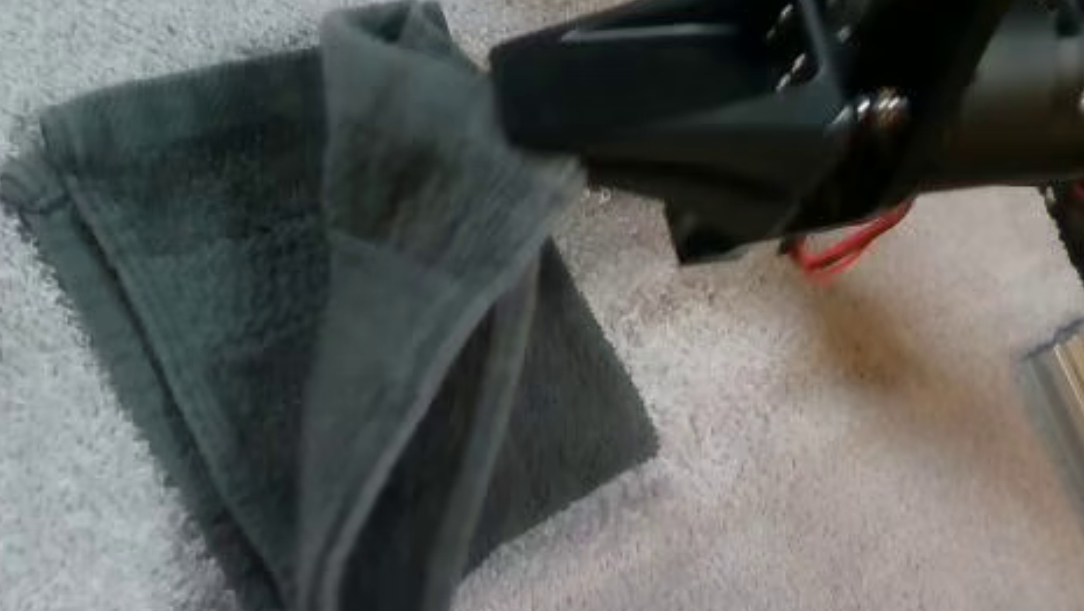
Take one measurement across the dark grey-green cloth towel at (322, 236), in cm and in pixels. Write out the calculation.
Actual size: about 14.1 cm
Opposite edges: (221, 65), (501, 541)
Size in the image = sqrt((501 - 221)^2 + (541 - 65)^2) = 552 px
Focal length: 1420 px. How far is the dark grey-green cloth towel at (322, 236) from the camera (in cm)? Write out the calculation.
Distance = focal length * actual size / size in the image = 1420 * 14.1 / 552 = 36.3 cm
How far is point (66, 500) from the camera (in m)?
0.303
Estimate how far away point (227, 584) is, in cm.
32.1
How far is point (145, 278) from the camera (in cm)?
33.0
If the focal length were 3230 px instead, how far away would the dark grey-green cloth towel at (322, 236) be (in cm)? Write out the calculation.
Distance = focal length * actual size / size in the image = 3230 * 14.1 / 552 = 82.5 cm
